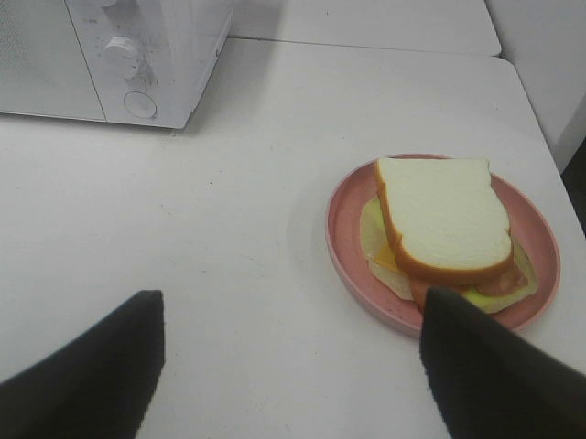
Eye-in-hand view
between the sandwich at (x=444, y=220) and pixel (x=171, y=172) which is further from camera
=> Pixel (x=171, y=172) sits farther back.
Find the real distance, not the image one, between pixel (x=487, y=261) and the sandwich at (x=444, y=220). Roughly is fine.
=> Roughly 5 centimetres.
pixel (x=322, y=271) vs pixel (x=348, y=390), which is further away
=> My answer is pixel (x=322, y=271).
